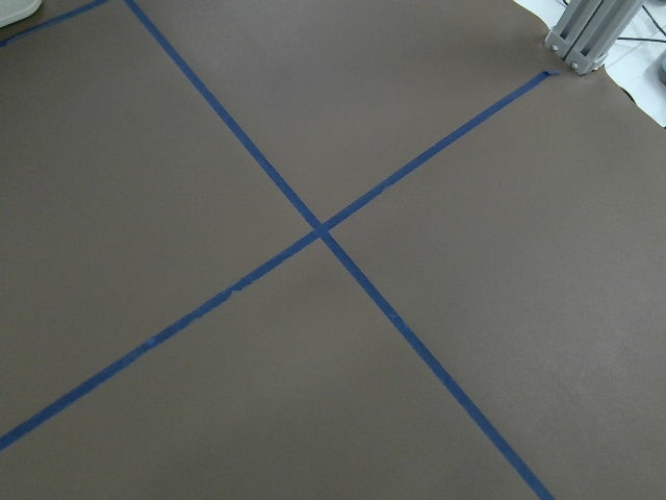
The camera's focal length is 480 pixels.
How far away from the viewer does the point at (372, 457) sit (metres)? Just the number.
0.396
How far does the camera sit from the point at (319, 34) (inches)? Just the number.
22.7
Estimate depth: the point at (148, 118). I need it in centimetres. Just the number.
51.4
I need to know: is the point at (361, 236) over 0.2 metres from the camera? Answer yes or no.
yes
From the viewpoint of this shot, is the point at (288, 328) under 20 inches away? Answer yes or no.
yes
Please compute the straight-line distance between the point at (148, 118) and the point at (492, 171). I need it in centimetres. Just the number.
37.2
